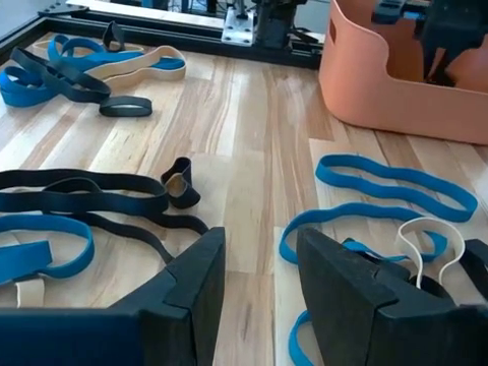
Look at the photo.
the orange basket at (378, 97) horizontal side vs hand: Right
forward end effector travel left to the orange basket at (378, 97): 29.8 cm
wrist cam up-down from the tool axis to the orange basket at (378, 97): 2.2 cm up
